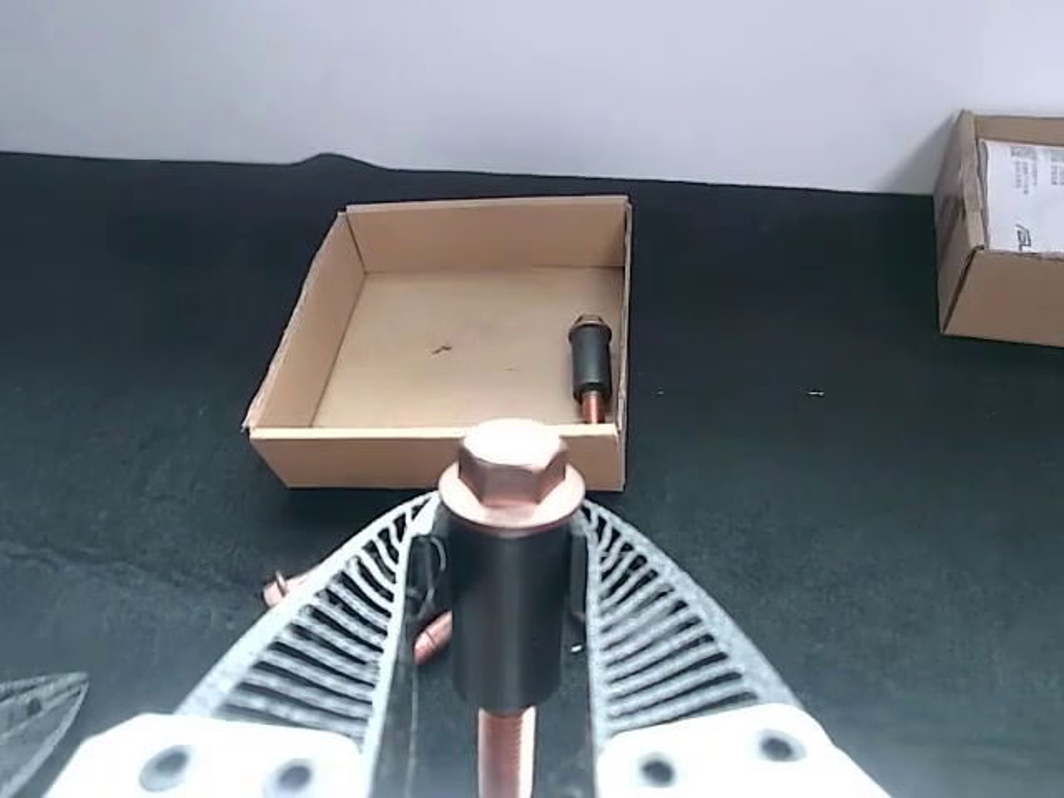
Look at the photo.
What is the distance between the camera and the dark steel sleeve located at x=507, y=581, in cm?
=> 11.8 cm
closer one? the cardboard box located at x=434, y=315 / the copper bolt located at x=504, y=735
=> the copper bolt
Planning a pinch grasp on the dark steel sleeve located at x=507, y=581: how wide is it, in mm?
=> 18 mm
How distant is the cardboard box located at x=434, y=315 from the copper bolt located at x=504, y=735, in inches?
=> 11.5 in
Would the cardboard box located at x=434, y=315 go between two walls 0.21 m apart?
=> yes
